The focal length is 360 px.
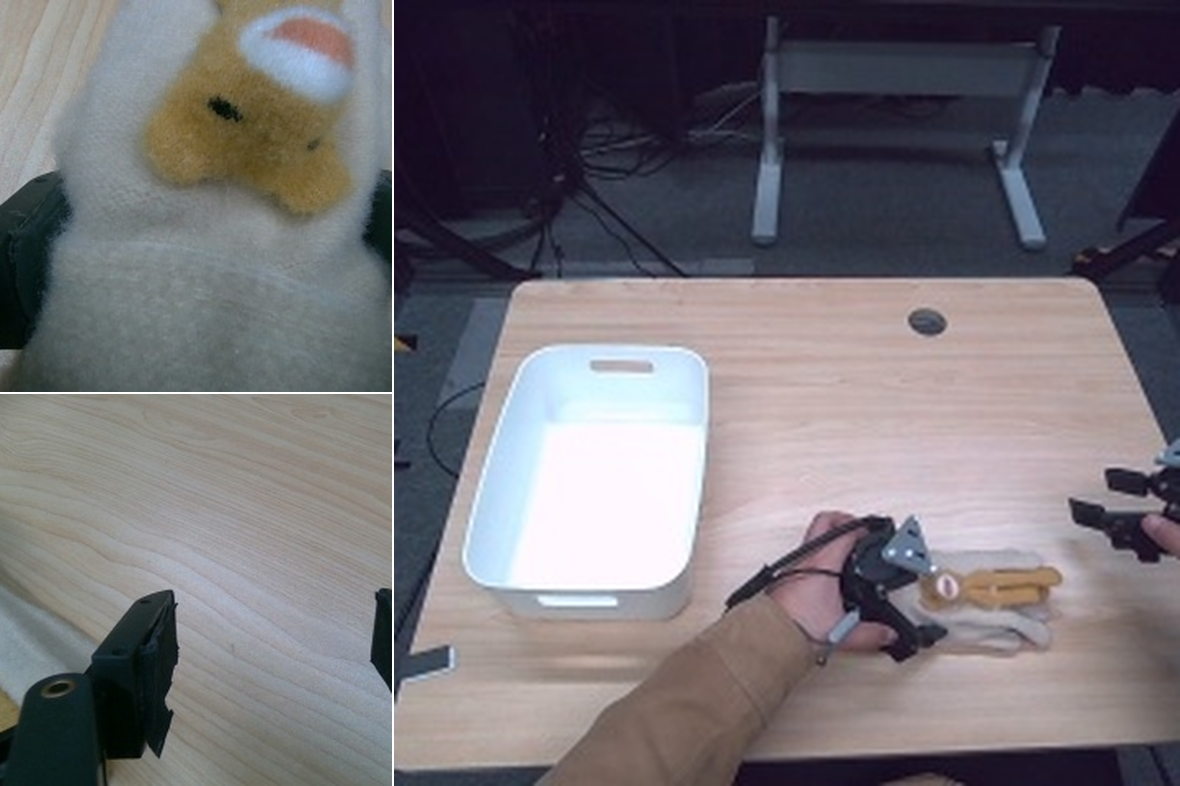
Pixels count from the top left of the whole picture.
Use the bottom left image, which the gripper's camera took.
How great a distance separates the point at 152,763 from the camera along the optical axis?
0.153 meters

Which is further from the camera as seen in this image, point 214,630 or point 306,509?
point 306,509

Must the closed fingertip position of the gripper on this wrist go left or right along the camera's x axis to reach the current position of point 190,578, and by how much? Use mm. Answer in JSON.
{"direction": "left", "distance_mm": 27}

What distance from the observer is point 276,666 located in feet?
0.545

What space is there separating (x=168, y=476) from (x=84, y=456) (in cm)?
7.4

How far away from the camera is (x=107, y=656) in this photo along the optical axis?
7.1cm

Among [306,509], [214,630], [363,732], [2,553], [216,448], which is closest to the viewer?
[363,732]

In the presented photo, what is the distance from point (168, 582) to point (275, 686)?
0.083 metres

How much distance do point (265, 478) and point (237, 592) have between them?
0.094m

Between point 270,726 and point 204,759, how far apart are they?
0.031m

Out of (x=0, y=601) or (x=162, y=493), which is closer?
(x=0, y=601)

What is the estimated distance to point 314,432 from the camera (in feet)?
0.845

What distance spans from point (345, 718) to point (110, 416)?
0.960ft

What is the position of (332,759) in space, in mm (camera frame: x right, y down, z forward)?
(57, 70, 140)

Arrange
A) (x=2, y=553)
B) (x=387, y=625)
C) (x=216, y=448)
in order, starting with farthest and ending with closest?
(x=216, y=448), (x=2, y=553), (x=387, y=625)

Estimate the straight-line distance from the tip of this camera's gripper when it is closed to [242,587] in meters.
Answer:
0.084

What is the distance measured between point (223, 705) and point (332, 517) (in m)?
0.132

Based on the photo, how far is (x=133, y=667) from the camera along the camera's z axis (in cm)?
7.1

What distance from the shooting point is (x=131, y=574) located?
212 mm

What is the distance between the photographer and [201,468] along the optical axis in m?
0.254

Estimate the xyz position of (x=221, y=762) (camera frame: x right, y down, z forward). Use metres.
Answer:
(0.011, 0.072, 0.148)

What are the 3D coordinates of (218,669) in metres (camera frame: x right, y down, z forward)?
(0.011, 0.038, 0.171)

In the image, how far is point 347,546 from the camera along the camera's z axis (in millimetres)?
197

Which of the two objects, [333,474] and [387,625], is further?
[333,474]

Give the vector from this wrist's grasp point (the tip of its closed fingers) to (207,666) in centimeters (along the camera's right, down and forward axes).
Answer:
(-1.8, 2.8, 6.2)

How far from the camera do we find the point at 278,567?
0.647 ft

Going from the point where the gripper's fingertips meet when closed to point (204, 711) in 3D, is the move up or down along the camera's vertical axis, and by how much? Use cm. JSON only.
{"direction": "down", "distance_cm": 4.6}
